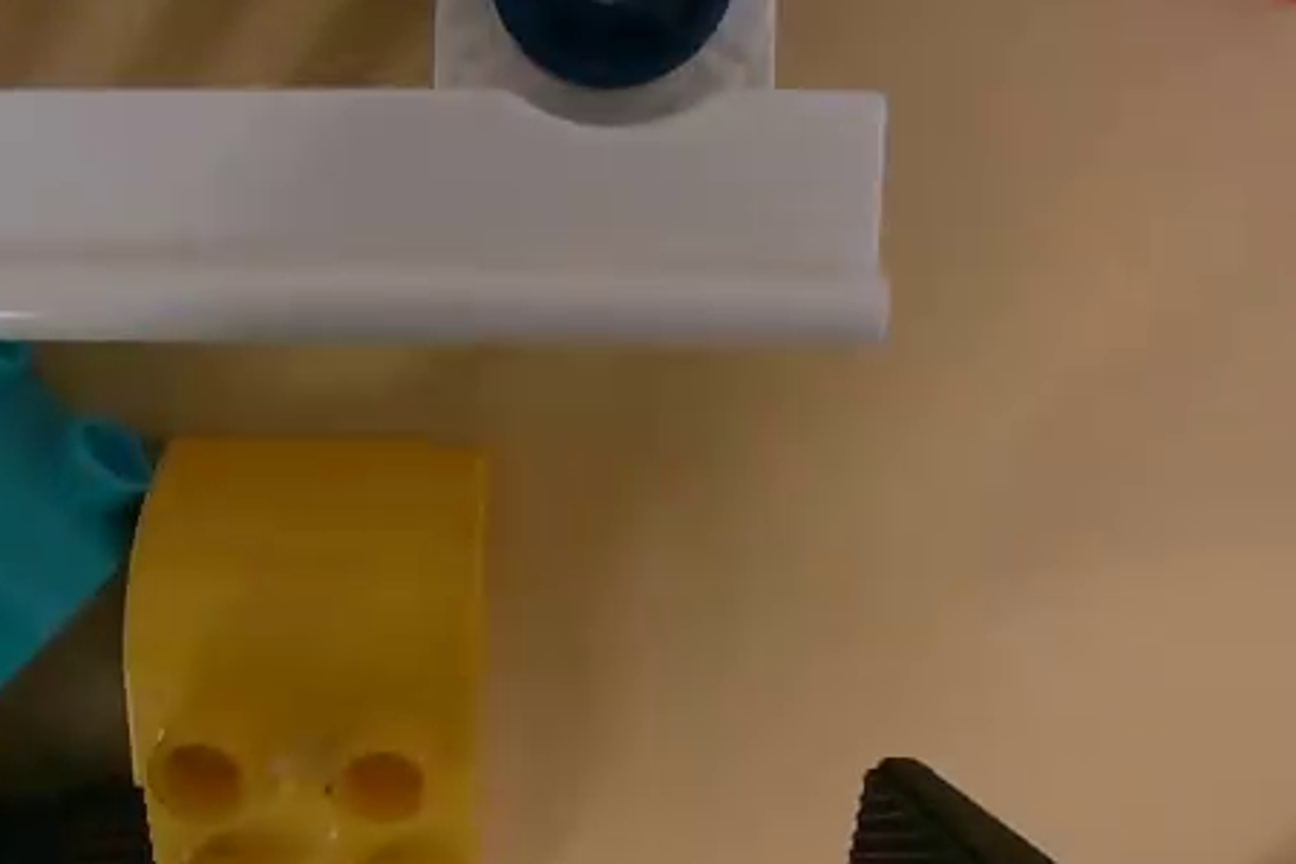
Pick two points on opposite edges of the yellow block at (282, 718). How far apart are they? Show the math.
Actual size ≈ 3.1 cm
Edges: (130, 713), (475, 726)
Size in pixels = √((475 − 130)² + (726 − 713)²) = 345 px
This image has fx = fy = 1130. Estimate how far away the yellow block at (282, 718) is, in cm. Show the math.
Depth = focal length × actual size ÷ size in pixels = 1130 × 3.1 ÷ 345 = 10.2 cm
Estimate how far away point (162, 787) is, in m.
0.10
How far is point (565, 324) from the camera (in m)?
0.07
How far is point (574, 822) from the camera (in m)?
0.13
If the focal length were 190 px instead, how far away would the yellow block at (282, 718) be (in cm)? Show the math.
Depth = focal length × actual size ÷ size in pixels = 190 × 3.1 ÷ 345 = 1.7 cm
